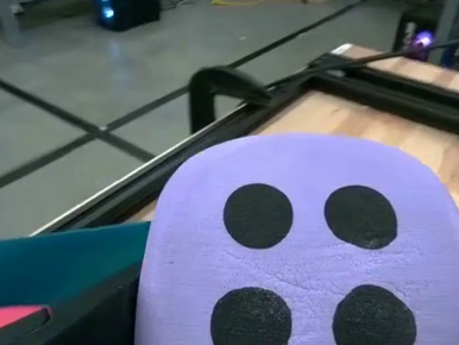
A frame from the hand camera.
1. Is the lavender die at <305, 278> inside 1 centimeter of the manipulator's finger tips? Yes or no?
No
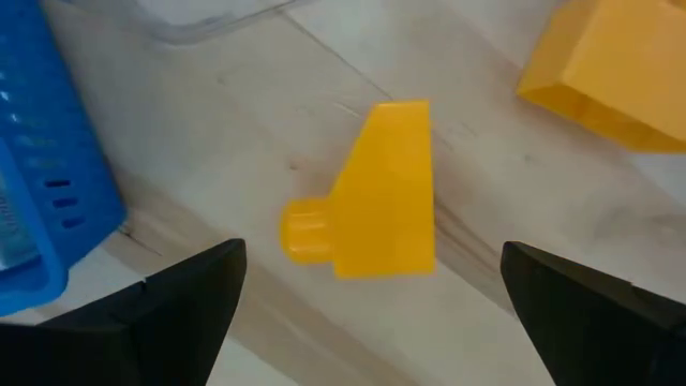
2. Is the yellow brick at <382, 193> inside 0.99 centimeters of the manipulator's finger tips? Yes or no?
No
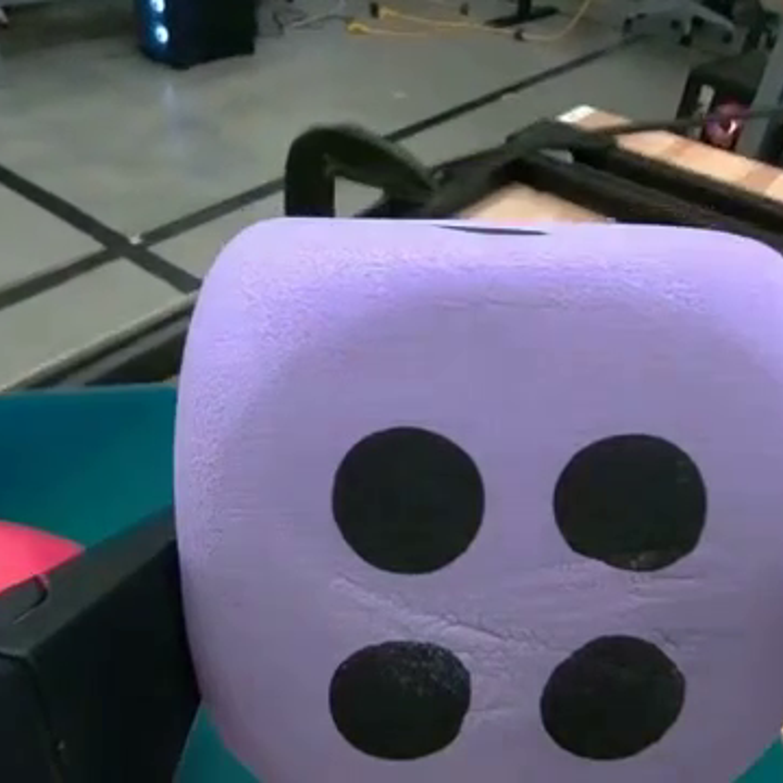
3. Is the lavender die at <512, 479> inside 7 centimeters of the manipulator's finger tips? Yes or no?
Yes
